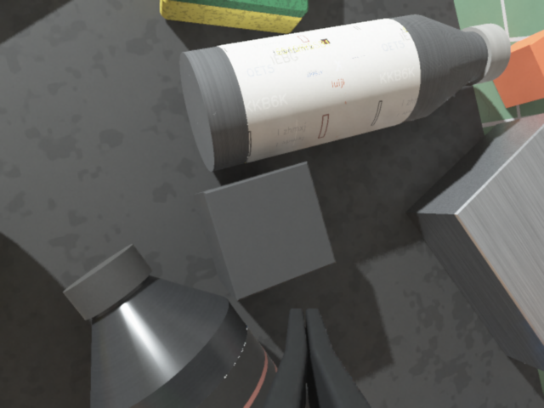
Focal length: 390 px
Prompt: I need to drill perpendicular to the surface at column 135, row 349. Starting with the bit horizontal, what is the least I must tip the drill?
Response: 54°

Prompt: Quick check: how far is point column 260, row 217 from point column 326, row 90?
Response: 5.8 centimeters

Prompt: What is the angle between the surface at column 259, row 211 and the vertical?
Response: 90°

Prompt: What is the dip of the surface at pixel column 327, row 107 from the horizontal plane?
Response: 30°

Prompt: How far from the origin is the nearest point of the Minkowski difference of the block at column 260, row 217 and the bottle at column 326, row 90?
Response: 0.6 centimeters

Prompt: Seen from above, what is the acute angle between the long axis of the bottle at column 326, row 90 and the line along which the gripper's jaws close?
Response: 16°

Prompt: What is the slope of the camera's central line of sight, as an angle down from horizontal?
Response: 73°

